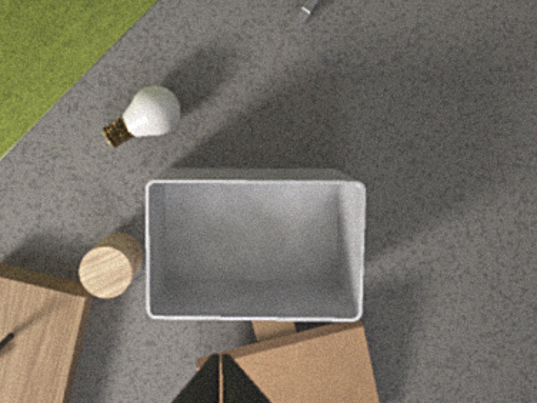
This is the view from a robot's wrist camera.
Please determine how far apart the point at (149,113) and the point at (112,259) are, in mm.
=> 147 millimetres
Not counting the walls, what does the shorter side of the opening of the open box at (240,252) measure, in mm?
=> 120 millimetres
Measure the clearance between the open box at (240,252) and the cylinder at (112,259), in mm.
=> 23 millimetres
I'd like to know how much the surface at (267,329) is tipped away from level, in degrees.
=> 0 deg
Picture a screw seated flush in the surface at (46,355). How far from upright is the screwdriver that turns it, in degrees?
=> 0 deg
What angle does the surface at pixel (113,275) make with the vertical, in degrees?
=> 90 deg
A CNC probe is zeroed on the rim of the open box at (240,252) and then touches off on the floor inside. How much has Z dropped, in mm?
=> 98 millimetres
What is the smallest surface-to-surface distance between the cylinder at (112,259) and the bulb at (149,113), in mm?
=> 94 millimetres
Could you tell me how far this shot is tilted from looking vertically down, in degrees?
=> 11 deg
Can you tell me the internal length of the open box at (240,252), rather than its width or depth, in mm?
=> 186 millimetres
